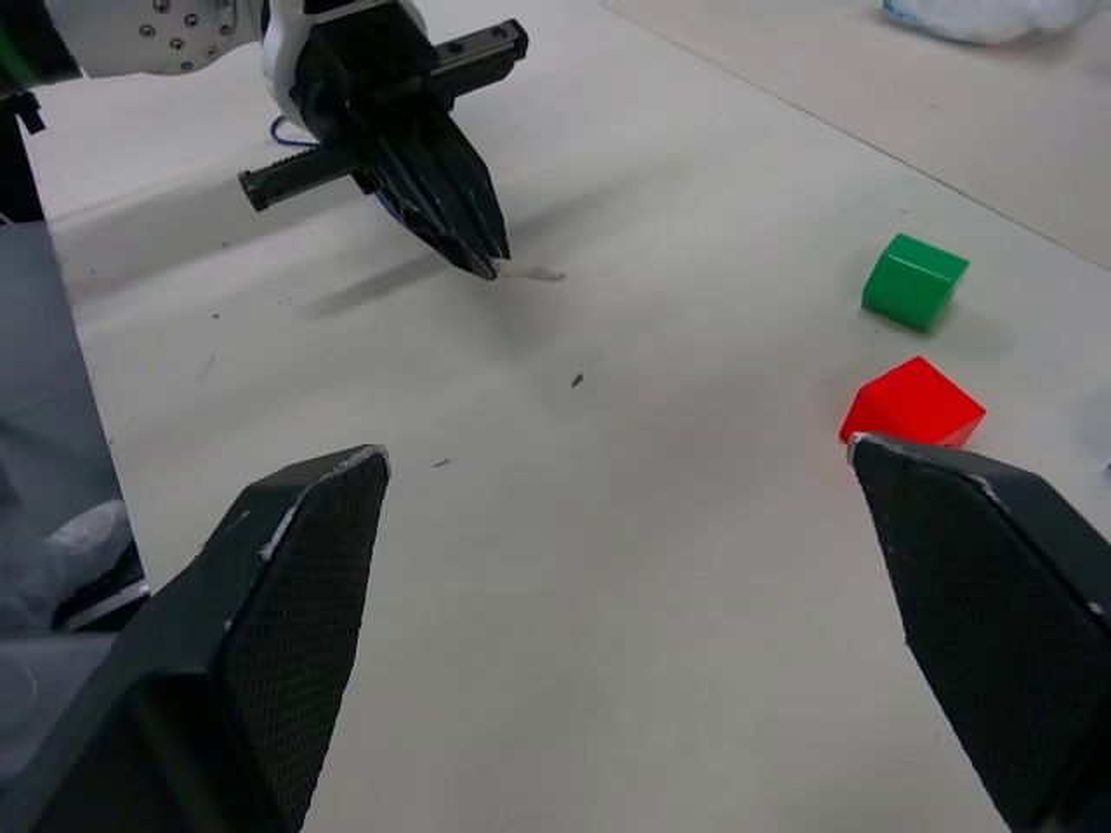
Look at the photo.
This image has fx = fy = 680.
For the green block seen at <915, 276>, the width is 29 millimeters.
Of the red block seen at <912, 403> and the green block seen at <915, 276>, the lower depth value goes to the red block.
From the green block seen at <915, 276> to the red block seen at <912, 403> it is 70 millimeters.
